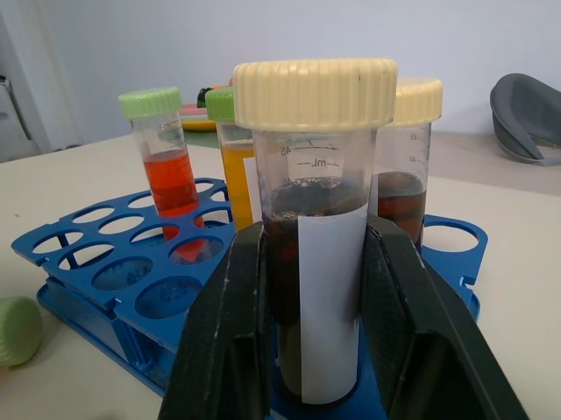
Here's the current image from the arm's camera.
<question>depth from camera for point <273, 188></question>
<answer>Point <273, 188> sits about 7.5 cm away.</answer>
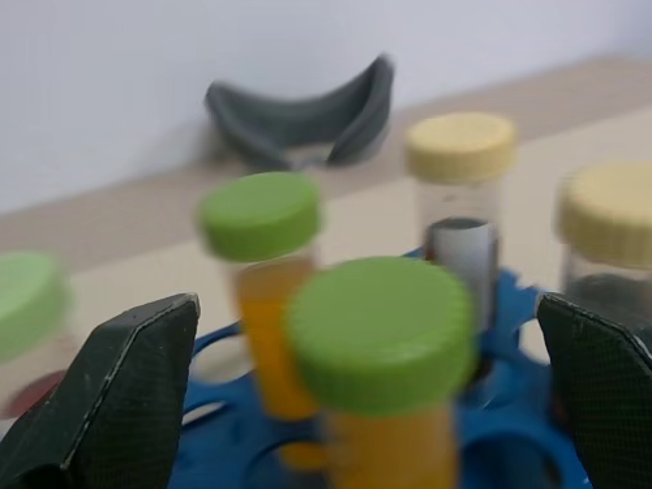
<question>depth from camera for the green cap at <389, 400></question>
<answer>The green cap at <389, 400> sits about 8.7 cm away.</answer>
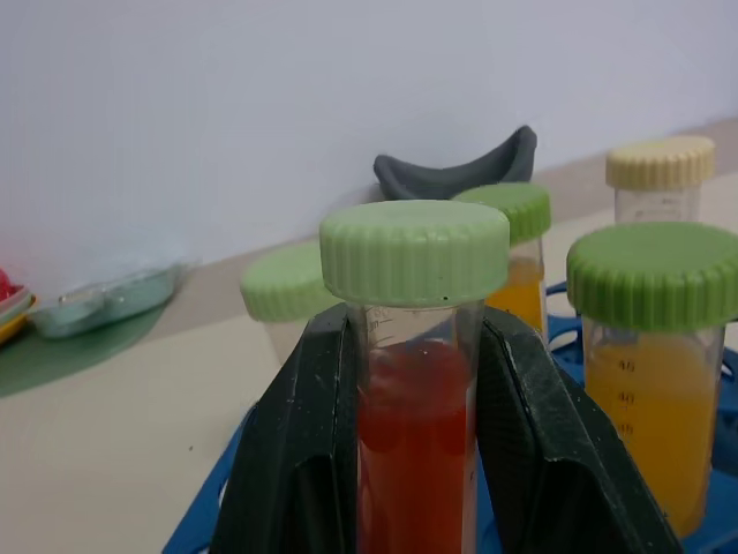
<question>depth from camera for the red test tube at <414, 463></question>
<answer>The red test tube at <414, 463> sits about 8.3 cm away.</answer>
